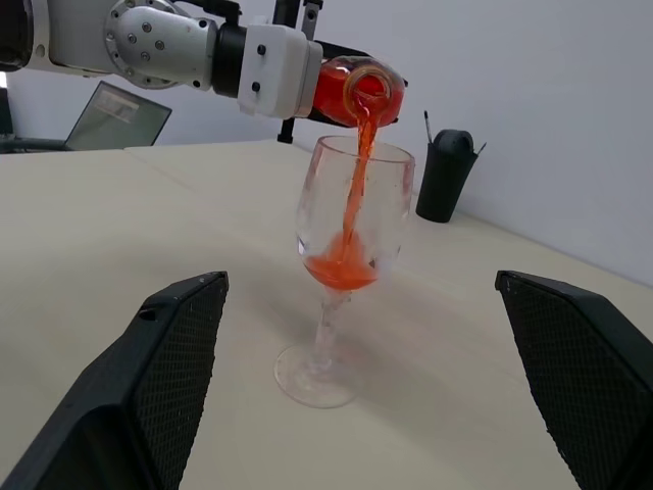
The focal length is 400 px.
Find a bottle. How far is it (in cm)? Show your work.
Location: (359, 87)
Edge pixels: (353, 126), (366, 58)
Span in the image = √((366 - 353)² + (126 - 58)²) = 69 px
Physical span ≈ 4.3 cm
Depth = focal length × physical span / span in the image = 400 × 4.3 / 69 = 24.9 cm
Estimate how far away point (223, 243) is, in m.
0.462
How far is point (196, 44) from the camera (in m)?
0.250
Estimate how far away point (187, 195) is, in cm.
56.8
